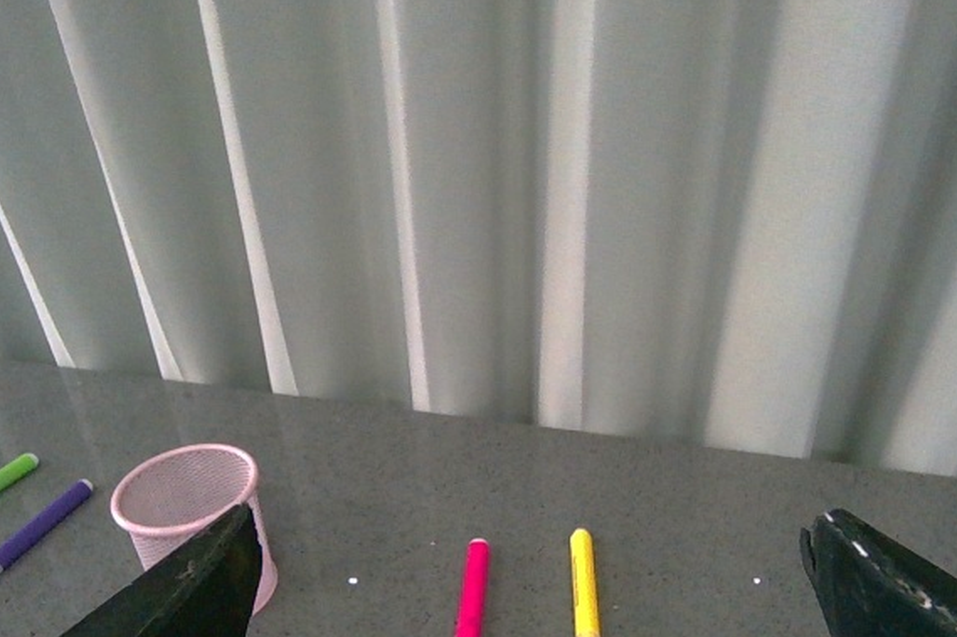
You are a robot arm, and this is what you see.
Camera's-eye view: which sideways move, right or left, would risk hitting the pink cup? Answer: left
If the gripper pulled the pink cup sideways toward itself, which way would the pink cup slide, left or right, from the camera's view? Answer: right
